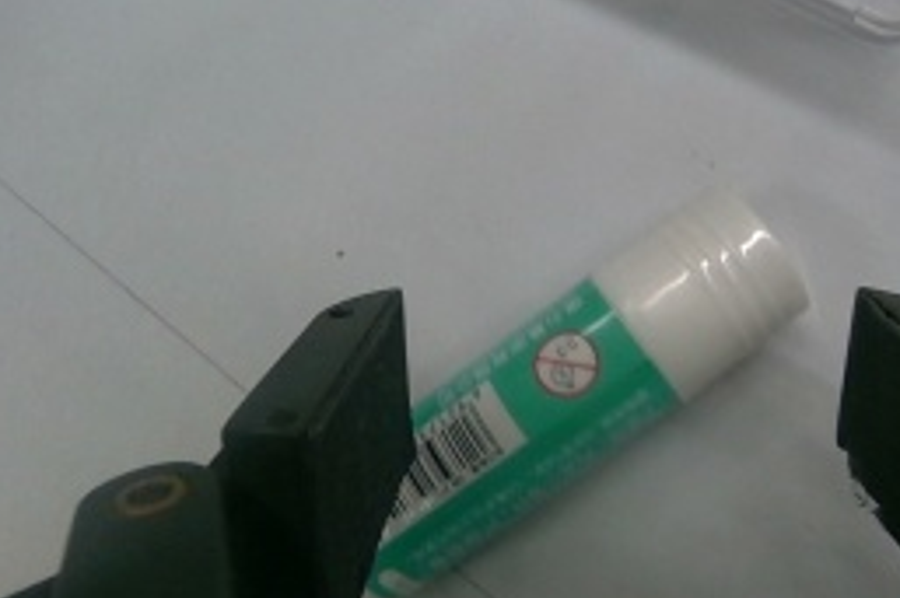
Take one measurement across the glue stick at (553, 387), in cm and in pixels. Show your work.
True size: about 2.3 cm
Edge pixels: (515, 334), (601, 453)
Size in the image = sqrt((601 - 515)^2 + (453 - 334)^2) = 147 px
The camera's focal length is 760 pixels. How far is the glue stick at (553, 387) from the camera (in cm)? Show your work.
Distance from the camera = focal length * true size / size in the image = 760 * 2.3 / 147 = 11.9 cm
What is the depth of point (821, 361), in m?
0.13
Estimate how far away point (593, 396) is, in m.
0.11
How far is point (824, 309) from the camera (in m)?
0.13
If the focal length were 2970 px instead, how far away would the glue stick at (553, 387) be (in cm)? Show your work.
Distance from the camera = focal length * true size / size in the image = 2970 * 2.3 / 147 = 46.5 cm
